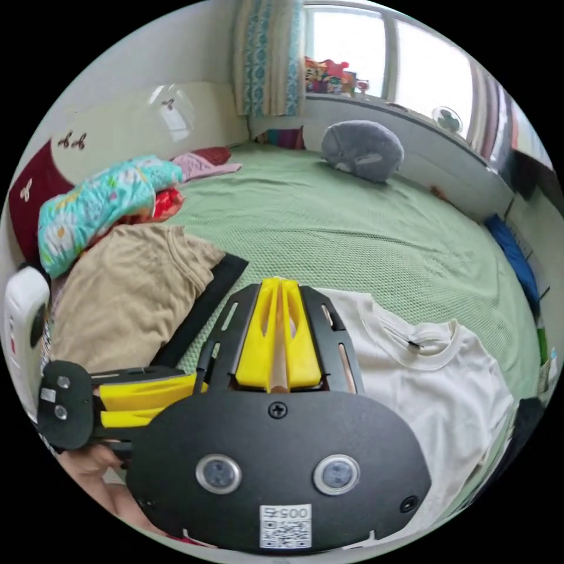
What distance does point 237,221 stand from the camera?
344 millimetres

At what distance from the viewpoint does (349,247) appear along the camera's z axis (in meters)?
0.291

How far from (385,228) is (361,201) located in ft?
0.491

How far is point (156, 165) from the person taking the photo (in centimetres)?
36.3

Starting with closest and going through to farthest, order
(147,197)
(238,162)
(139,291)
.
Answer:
(139,291) → (147,197) → (238,162)

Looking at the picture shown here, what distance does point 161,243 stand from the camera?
0.626 feet

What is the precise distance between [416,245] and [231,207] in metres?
0.489

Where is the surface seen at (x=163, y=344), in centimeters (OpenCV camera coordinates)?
(-13.6, 6.9, 14.9)

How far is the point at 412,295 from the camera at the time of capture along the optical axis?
0.223 m

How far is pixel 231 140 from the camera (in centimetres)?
84.0

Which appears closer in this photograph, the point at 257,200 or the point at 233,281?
the point at 233,281

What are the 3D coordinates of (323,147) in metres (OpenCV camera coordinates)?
(0.195, -0.672, 0.628)

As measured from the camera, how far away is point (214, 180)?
21.14 inches

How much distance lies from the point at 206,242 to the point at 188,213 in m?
0.287

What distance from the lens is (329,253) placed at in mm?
277

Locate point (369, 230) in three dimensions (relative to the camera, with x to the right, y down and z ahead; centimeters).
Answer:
(19.4, -12.0, 32.9)

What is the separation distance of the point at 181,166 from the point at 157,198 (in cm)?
27.2

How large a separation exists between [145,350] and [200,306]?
8.6 cm

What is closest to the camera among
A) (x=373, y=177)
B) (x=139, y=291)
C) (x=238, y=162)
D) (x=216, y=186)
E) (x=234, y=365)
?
(x=234, y=365)

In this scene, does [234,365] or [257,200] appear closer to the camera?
[234,365]

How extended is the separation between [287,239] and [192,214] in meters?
0.298

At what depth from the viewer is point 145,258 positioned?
0.594ft

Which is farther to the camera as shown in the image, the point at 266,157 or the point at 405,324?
the point at 266,157
